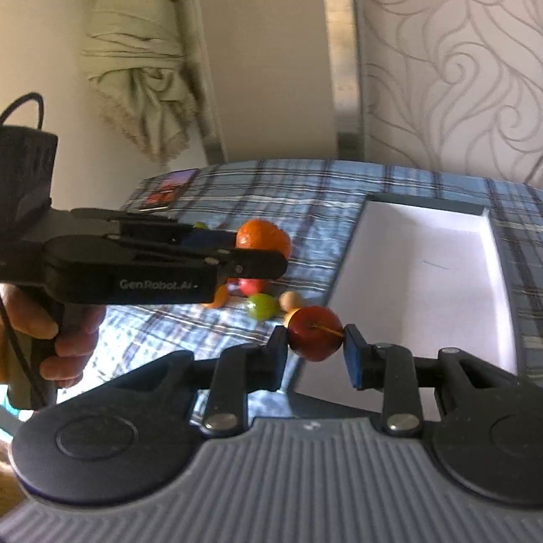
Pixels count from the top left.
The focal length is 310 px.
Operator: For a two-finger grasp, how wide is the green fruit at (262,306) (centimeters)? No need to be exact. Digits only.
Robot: 3
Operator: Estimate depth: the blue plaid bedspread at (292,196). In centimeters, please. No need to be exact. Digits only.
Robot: 50
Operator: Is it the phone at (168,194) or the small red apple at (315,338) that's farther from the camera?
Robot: phone
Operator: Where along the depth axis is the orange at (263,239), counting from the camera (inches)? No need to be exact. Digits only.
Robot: 8
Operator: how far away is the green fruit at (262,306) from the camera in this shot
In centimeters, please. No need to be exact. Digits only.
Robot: 30
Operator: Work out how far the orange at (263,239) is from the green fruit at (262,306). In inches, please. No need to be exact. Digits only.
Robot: 5
